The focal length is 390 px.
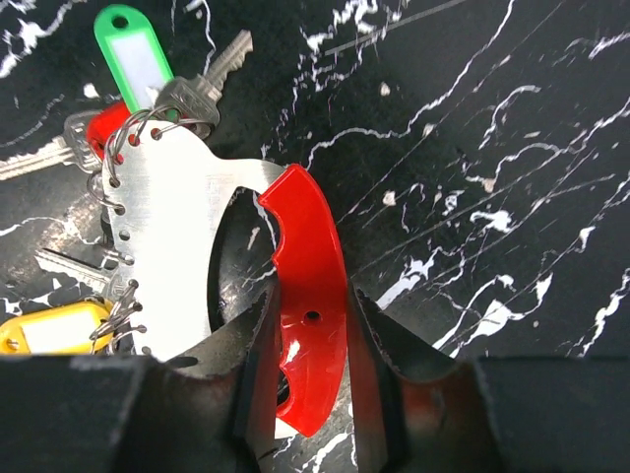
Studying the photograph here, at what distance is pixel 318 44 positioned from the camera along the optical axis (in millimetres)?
168

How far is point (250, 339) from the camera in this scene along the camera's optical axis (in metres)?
0.090

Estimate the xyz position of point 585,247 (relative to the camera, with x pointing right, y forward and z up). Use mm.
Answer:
(134, 192, -4)

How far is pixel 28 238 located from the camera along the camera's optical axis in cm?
16.3

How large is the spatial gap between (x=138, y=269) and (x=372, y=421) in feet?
0.377

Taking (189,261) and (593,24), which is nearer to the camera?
(189,261)

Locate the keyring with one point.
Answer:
(167, 217)

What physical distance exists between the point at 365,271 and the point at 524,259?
0.080 m

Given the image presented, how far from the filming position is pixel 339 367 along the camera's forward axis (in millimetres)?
154

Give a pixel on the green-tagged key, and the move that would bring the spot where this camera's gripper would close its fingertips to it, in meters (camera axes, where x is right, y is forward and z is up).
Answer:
(138,50), offset (-0.071, 0.004, 0.096)

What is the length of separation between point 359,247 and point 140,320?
0.100 metres

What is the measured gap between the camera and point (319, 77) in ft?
0.557

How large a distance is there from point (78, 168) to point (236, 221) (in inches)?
2.75

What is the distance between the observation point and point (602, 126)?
0.187 meters

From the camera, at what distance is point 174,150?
134 mm

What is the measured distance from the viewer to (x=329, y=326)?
14.8 centimetres

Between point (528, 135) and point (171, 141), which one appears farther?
point (528, 135)

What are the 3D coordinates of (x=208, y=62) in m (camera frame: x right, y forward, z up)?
(-0.047, 0.164, 0.076)

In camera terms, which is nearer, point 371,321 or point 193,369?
point 193,369
